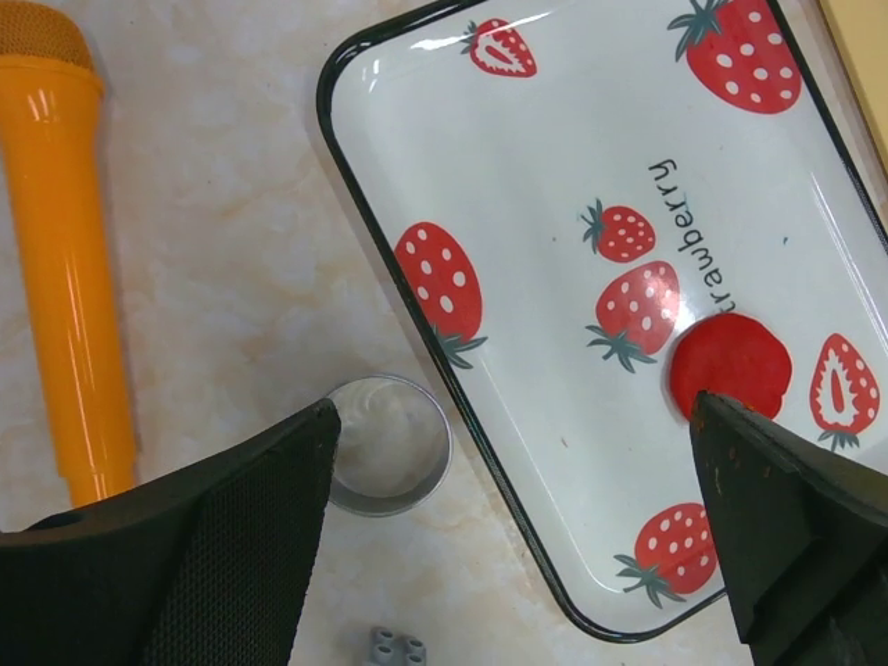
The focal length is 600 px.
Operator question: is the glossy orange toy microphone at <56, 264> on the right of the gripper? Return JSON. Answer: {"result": false}
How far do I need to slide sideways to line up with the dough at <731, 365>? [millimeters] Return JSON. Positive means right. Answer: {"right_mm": 116}
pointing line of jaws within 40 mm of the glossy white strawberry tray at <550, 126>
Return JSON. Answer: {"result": false}
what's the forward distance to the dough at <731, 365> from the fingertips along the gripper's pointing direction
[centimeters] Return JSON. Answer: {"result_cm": 12.1}
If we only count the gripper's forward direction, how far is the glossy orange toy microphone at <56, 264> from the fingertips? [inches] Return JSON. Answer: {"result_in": 4.5}
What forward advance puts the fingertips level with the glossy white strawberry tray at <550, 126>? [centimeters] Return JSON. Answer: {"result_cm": 22.3}
